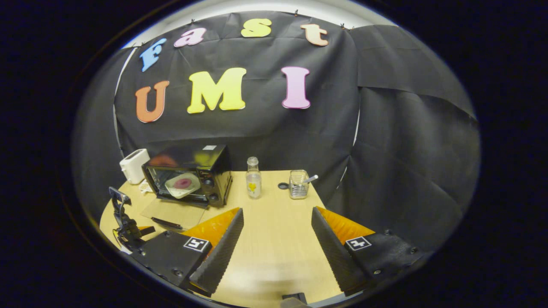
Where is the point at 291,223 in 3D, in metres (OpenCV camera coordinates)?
(0.058, 0.252, 0.408)

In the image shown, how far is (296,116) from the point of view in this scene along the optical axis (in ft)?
2.555

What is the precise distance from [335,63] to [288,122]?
0.598m

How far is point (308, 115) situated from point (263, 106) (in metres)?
0.273

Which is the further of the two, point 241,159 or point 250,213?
point 241,159

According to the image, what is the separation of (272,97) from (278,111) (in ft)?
0.329

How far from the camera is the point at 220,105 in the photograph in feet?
2.295

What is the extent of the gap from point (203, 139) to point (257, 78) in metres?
0.532

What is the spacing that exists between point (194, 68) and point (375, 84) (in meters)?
1.124

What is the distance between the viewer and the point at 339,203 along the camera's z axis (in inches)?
39.38

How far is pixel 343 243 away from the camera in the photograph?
7.0cm

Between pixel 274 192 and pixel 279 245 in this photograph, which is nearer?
pixel 279 245

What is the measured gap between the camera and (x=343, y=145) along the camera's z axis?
0.887m

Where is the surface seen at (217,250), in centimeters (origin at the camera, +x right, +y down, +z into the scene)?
(-3.8, 7.0, 6.5)

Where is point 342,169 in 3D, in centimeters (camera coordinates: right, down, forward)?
(53.1, 10.5, 97.2)

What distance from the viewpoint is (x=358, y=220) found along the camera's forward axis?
2.408ft

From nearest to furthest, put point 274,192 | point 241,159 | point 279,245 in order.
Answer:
1. point 279,245
2. point 274,192
3. point 241,159

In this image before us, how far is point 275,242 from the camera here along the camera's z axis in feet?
1.091

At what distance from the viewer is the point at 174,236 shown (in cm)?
6.1

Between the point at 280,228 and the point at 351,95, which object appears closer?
the point at 280,228

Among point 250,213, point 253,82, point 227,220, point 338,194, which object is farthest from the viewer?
point 338,194

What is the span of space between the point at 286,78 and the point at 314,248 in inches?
35.83

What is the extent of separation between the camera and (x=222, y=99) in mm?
690
